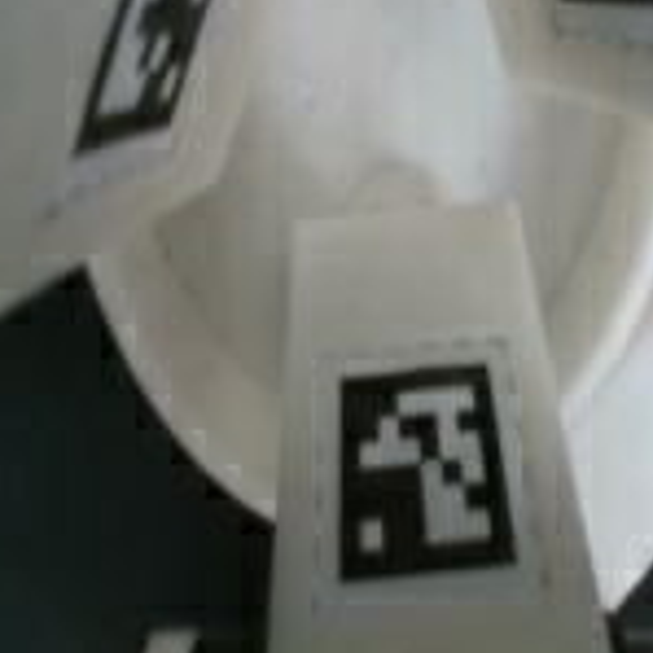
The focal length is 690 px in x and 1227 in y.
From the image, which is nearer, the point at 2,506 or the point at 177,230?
the point at 177,230

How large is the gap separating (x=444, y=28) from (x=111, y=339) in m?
0.08

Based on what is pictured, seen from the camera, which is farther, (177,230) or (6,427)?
(6,427)

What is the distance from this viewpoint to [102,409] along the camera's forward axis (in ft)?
0.53

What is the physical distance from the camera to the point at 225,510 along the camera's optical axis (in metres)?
0.16

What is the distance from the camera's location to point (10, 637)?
0.575 feet

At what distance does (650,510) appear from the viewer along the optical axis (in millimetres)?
114

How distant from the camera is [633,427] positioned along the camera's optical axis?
0.11 metres

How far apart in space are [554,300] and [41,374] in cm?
11.2

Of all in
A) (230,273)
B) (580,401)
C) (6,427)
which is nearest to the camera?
(580,401)

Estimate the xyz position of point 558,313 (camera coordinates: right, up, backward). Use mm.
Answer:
(43, 1, -124)

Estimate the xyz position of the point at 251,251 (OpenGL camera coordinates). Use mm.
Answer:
(-14, 8, -136)

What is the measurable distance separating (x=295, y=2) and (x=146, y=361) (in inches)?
1.86

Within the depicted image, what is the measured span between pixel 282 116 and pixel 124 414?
0.06 m

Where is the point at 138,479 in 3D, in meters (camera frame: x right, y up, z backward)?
(-0.043, -0.020, -0.162)

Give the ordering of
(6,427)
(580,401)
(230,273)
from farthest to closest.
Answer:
1. (6,427)
2. (230,273)
3. (580,401)

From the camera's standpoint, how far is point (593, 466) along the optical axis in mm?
115

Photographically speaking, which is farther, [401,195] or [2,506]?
[2,506]

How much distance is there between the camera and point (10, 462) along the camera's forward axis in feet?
0.55

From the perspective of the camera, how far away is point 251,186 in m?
0.14

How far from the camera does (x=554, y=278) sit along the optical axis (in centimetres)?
12.7

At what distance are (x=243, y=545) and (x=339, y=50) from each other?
6.9 centimetres
